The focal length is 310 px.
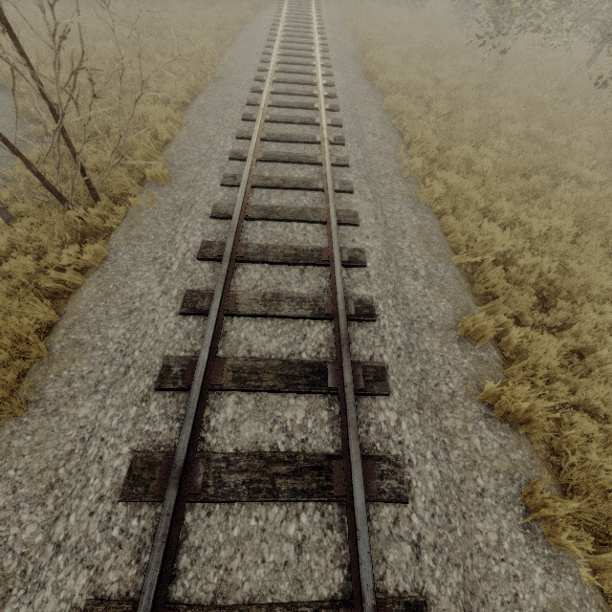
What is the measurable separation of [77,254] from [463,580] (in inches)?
246

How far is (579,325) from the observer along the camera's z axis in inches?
180

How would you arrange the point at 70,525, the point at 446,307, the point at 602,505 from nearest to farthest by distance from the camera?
the point at 70,525 → the point at 602,505 → the point at 446,307

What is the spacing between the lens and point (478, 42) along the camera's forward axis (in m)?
15.0

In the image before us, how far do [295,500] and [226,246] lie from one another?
322cm

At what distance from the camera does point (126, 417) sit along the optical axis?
3057 millimetres

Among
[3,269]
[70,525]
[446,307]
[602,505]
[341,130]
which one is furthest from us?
[341,130]

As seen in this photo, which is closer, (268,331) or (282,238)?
(268,331)

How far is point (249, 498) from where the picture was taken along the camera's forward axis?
8.65 feet

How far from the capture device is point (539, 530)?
2.80m

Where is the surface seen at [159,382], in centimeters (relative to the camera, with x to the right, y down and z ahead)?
(-155, 80, 323)

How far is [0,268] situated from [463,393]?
6902 millimetres

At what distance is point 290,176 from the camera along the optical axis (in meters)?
6.07

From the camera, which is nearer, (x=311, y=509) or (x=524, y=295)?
(x=311, y=509)

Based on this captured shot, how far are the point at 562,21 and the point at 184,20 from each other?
1541 centimetres

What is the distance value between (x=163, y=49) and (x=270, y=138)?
30.7 feet

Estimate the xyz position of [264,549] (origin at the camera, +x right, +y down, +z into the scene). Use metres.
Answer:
(-0.34, 1.97, 2.48)

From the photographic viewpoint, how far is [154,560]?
2217 mm

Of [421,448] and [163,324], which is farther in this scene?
[163,324]

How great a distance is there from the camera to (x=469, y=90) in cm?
1010

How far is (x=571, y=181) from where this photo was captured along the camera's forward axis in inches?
293

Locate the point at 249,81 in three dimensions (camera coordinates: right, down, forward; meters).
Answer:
(-1.74, -6.85, 9.34)

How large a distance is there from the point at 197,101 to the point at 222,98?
2.35 ft
